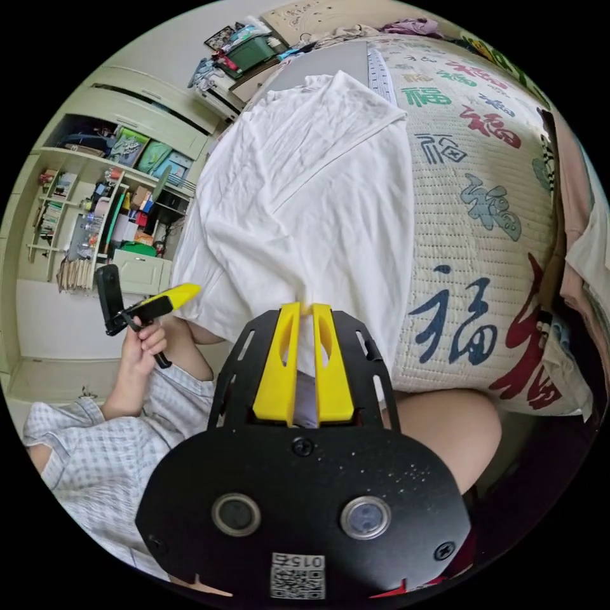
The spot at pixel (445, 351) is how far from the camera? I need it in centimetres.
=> 17.2 centimetres
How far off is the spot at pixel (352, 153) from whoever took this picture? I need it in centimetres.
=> 20.2 centimetres
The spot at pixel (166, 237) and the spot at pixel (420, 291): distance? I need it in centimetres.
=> 325.2 centimetres
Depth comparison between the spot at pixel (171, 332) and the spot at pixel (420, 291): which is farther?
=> The spot at pixel (171, 332)
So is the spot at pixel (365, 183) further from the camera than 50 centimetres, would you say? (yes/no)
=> No
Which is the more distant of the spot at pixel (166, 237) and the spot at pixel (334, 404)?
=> The spot at pixel (166, 237)
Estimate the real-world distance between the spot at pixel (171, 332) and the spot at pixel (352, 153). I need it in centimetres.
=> 65.7 centimetres
